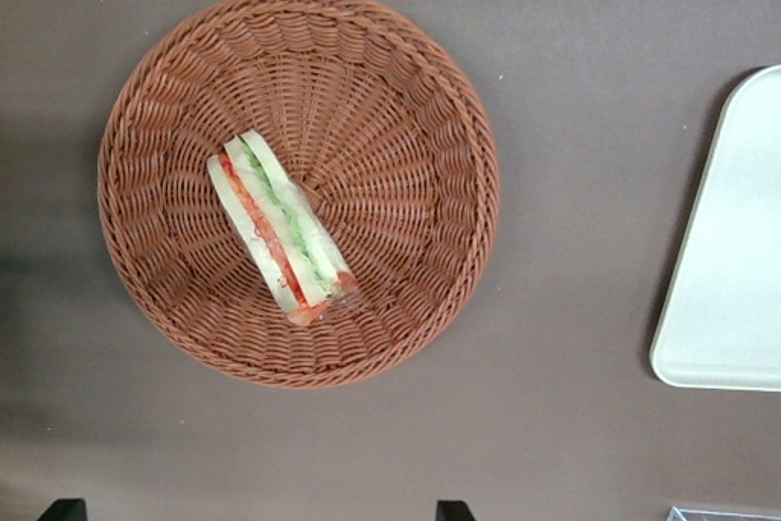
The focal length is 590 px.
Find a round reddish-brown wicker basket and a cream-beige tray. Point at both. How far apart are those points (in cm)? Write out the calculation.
Round reddish-brown wicker basket: pixel (169, 115), depth ≈ 44.3 cm
Cream-beige tray: pixel (739, 235), depth ≈ 47.9 cm
Offset in the image plane ≈ 46.4 cm
Depth offset = 47.9 - 44.3 = 3.6 cm
Distance = √(offset in the image plane² + depth offset²) = √(46.4² + 3.6²) = 46.5 cm
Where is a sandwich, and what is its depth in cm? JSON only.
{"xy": [279, 229], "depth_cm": 40.4}
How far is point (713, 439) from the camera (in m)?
0.562
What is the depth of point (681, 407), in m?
0.549
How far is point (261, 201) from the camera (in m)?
0.418
